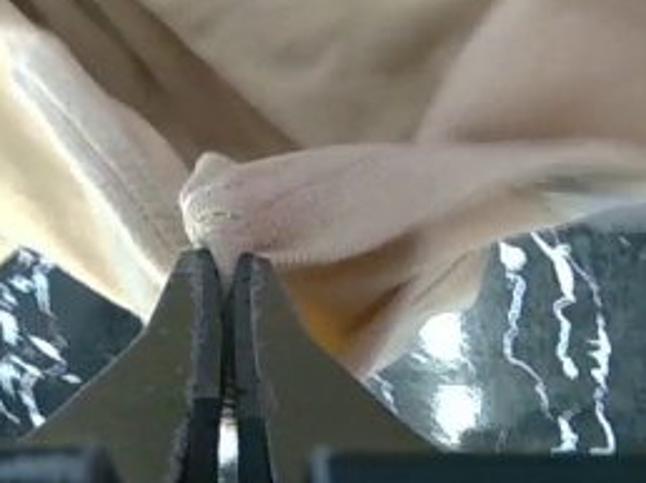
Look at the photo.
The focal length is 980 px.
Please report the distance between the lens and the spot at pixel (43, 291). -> About 0.387 m.
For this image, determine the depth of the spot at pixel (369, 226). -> About 0.174 m.
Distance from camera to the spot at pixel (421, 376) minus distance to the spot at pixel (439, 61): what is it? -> About 0.063 m.
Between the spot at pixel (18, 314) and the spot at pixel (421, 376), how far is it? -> About 0.170 m.
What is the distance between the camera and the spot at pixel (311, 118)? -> About 0.279 m.
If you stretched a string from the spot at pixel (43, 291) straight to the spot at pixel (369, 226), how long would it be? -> About 0.246 m.
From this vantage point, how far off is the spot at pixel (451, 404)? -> About 0.328 m.
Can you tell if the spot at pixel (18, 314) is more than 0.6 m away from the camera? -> Nope.
